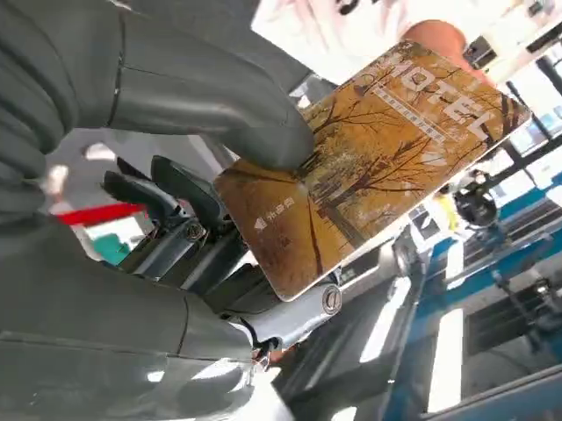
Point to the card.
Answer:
(370, 167)

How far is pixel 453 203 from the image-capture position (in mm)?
1892

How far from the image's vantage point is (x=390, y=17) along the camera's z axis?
0.784m

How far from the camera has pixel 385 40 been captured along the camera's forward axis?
0.804 metres

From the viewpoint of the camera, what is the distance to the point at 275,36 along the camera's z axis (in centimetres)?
90.1
